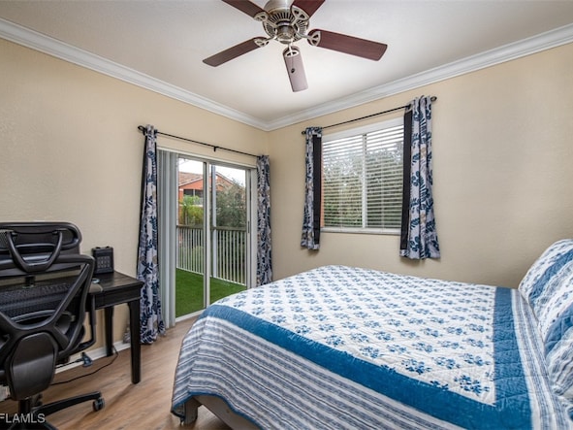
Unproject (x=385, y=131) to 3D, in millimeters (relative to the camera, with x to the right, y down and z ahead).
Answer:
(1103, -930, 2977)

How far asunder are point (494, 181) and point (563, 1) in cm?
126

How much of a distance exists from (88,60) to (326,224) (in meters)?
2.91

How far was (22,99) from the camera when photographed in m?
2.03

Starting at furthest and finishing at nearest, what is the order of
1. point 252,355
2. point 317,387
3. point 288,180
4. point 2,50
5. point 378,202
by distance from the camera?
point 288,180 > point 378,202 > point 2,50 > point 252,355 > point 317,387

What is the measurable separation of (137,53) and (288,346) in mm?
2613

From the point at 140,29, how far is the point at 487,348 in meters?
2.87

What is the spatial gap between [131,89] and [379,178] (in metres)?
2.75

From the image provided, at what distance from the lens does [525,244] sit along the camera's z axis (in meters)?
2.21

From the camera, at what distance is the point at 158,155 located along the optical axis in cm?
290

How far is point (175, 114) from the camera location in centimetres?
297

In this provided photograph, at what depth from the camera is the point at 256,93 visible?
306 centimetres

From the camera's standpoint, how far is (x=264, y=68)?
8.29ft

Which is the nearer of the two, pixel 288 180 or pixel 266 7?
pixel 266 7

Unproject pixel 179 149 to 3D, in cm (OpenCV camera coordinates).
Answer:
(-121, -74, 301)

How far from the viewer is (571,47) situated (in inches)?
80.8

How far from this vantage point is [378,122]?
300 centimetres

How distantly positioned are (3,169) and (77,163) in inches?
17.7

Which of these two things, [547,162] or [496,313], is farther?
[547,162]

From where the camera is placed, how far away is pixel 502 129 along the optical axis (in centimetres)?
230

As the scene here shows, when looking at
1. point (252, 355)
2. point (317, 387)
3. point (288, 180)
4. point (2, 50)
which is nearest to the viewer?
point (317, 387)

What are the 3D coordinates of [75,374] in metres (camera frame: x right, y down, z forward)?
(-1.69, 1.27, 2.13)

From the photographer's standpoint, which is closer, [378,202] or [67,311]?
[67,311]
